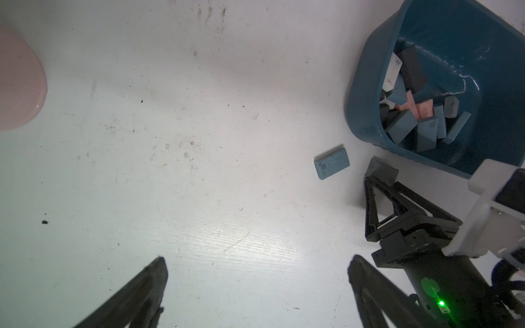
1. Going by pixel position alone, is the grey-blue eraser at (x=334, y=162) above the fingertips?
Yes.
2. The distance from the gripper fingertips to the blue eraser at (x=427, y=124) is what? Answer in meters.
The fingertips are 0.293 meters from the blue eraser at (x=427, y=124).
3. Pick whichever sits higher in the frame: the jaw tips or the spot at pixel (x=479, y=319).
In the frame, the jaw tips appear higher than the spot at pixel (x=479, y=319).
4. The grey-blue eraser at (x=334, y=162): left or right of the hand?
It's right for the grey-blue eraser at (x=334, y=162).
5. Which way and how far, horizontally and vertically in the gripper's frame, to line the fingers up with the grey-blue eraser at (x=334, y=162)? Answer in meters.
To center the grey-blue eraser at (x=334, y=162) on the tool axis, the gripper moves 0.100 meters to the right and 0.023 meters down.
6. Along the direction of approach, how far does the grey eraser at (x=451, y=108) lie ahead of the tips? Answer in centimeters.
19.3 centimeters from the fingertips.
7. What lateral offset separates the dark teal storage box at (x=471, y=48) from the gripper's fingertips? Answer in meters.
0.272 meters to the right, approximately.
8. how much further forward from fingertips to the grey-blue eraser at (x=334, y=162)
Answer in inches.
Roughly 6.2 inches.
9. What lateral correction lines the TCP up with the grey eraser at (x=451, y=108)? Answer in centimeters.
Probably 26.2 centimeters to the right.
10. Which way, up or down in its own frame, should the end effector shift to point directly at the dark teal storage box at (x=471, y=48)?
In the gripper frame, pointing straight at the dark teal storage box at (x=471, y=48) requires the gripper to move up.
